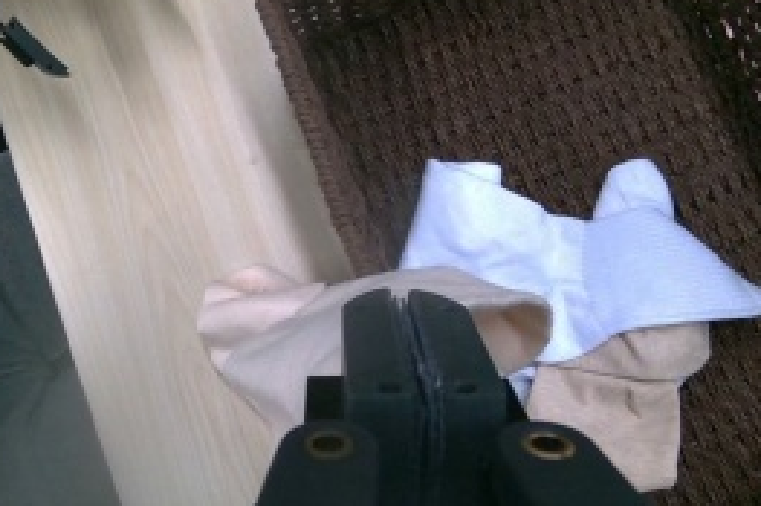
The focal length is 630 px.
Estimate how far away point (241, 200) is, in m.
0.398
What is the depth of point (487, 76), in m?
0.391
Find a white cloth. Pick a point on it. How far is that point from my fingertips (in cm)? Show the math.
Where the fingertips would meet: pixel (393, 339), depth ≈ 11.2 cm
White cloth: pixel (623, 270), depth ≈ 34.5 cm
Ahead = object depth - fingertip depth = 34.5 - 11.2 = 23.3 cm
Right of the fingertips ≈ 14.5 cm
Down from the fingertips ≈ -2.4 cm
Total distance = sqrt(ahead^2 + right^2 + down^2) = sqrt(23.3^2 + 14.5^2 + (-2.4)^2) = 27.5 cm
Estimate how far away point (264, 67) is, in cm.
40.7
